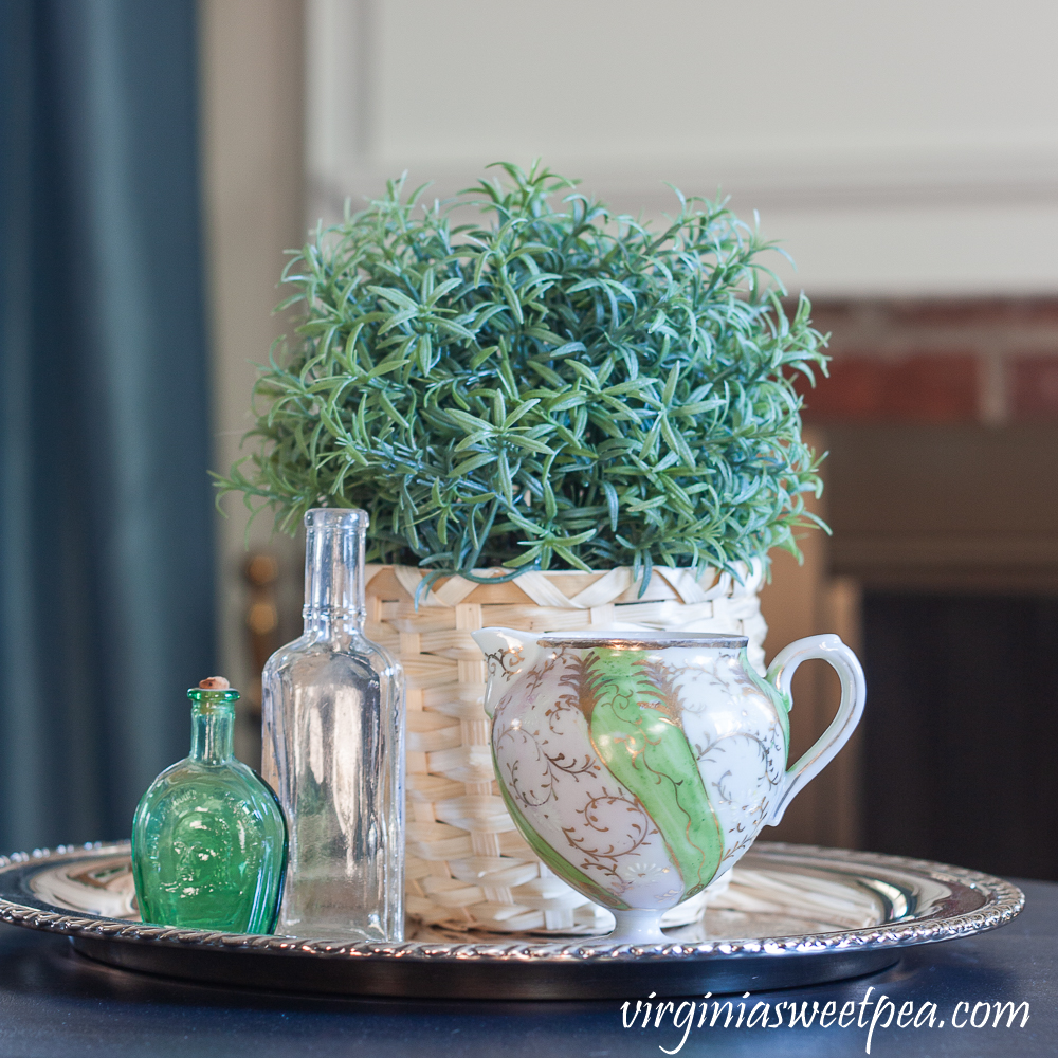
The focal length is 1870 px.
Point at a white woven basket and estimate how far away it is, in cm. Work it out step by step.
Pixel: (457, 725)
Edge pixels: (422, 918), (581, 572)
Span in the image = √((581 − 422)² + (918 − 572)²) = 381 px
Actual span ≈ 13.6 cm
Distance from the camera = focal length × actual span / span in the image = 1870 × 13.6 / 381 = 66.8 cm
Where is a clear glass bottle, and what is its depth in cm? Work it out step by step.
Pixel: (338, 749)
Edge pixels: (328, 508), (344, 940)
Span in the image = √((344 − 328)² + (940 − 508)²) = 432 px
Actual span ≈ 14.7 cm
Distance from the camera = focal length × actual span / span in the image = 1870 × 14.7 / 432 = 63.6 cm
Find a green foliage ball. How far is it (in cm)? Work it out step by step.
Pixel: (540, 383)
Edge pixels: (265, 370), (798, 400)
Span in the image = √((798 − 265)² + (400 − 370)²) = 534 px
Actual span ≈ 19.3 cm
Distance from the camera = focal length × actual span / span in the image = 1870 × 19.3 / 534 = 67.6 cm
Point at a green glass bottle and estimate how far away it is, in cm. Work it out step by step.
Pixel: (211, 833)
Edge pixels: (208, 678), (211, 928)
Span in the image = √((211 − 208)² + (928 − 678)²) = 250 px
Actual span ≈ 8.2 cm
Distance from the camera = focal length × actual span / span in the image = 1870 × 8.2 / 250 = 61.3 cm
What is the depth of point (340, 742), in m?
0.638
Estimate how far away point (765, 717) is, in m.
0.606
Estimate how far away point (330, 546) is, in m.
0.637
